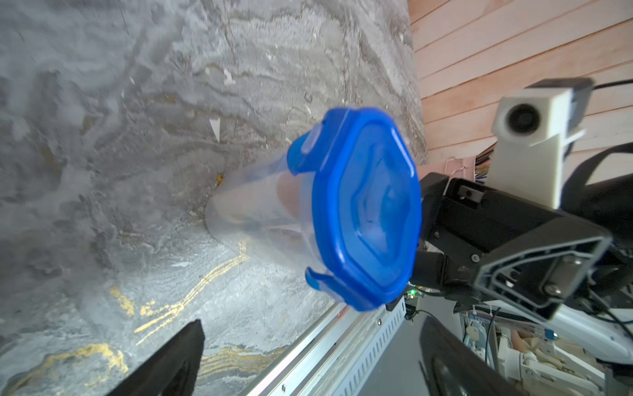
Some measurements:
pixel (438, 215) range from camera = 19.6 cm.
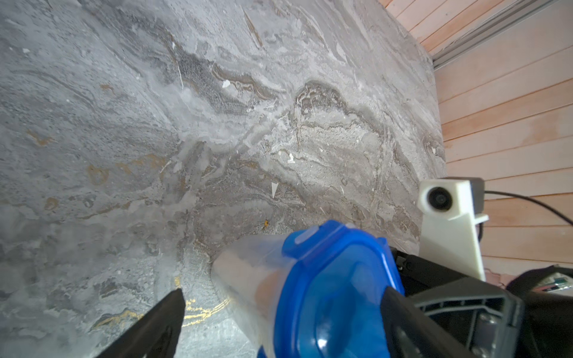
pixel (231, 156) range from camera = 22.9 cm.
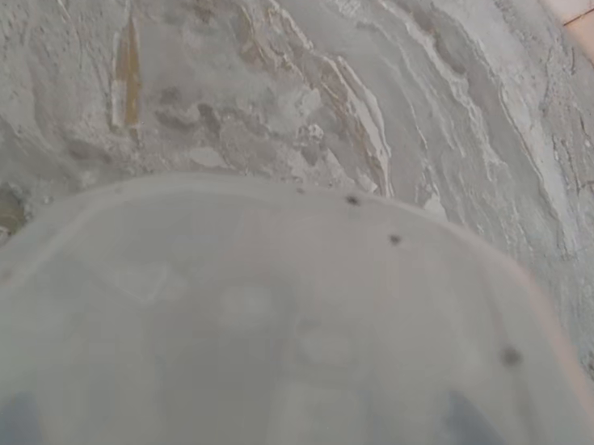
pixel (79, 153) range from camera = 21.3 cm.
